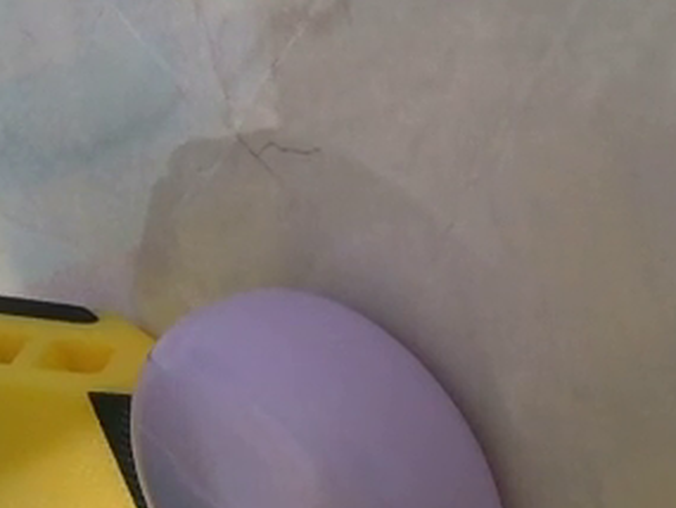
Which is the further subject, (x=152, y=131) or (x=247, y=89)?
(x=152, y=131)

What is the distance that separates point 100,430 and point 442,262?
0.07 metres

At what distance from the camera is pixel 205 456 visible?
106mm

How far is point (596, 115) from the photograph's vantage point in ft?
0.24

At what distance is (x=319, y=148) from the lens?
10.1 centimetres

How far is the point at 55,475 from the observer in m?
0.14

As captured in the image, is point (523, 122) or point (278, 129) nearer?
point (523, 122)

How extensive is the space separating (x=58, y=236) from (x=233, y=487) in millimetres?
79

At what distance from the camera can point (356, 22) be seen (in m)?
0.09

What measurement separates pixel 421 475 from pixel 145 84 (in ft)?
0.21

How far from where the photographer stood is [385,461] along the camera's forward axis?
0.09 metres

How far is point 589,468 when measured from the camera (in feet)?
0.29

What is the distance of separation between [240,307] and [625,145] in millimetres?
50

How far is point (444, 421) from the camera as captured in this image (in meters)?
0.10

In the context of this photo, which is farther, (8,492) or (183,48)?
(8,492)

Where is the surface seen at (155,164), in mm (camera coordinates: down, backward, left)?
(-12, -130, 25)

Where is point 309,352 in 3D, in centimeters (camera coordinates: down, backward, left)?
(1.0, -9.7, 0.3)
